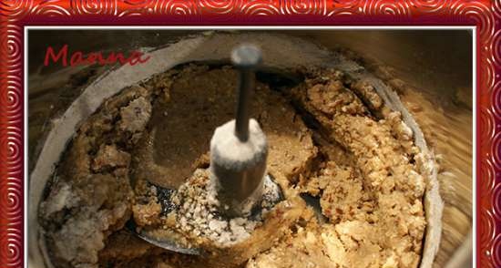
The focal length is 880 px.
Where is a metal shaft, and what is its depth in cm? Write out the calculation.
Pixel: (245, 85)
Edges: (241, 140), (248, 45)
Size in pixels = sqrt((248 - 241)**2 + (140 - 45)**2) = 95 px
Actual size ~ 4.5 cm
Distance from the camera = focal length * actual size / size in pixels = 880 * 4.5 / 95 = 41.7 cm
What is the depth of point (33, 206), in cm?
48.6
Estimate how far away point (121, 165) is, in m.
0.51
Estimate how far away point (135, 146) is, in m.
0.53
